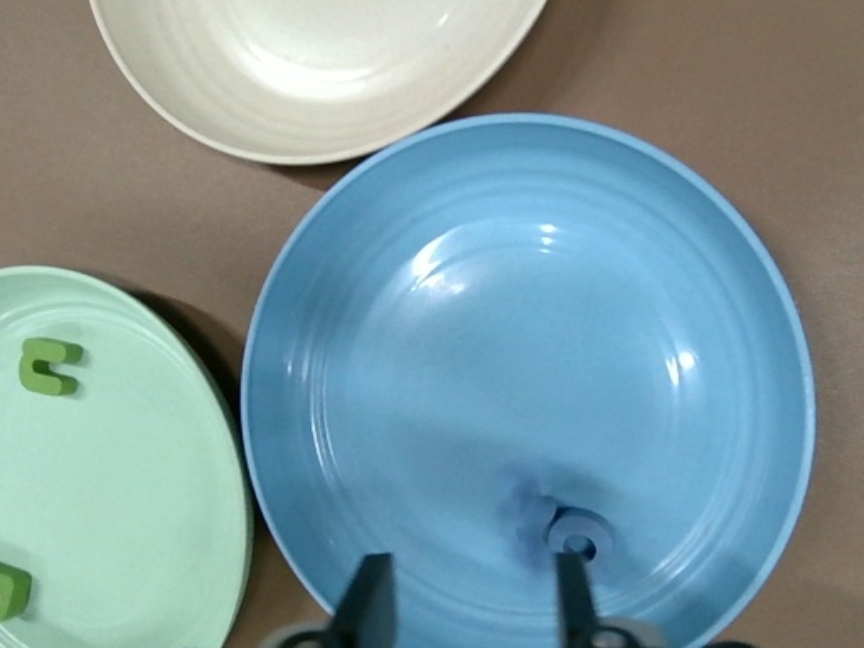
- After a quarter turn to the left, which edge would the blue plate at (681, 278) be closer to, the bottom or top?
- Top.
- Would the blue plate at (681, 278) mostly fit inside a crop of the image's left half?
- No.
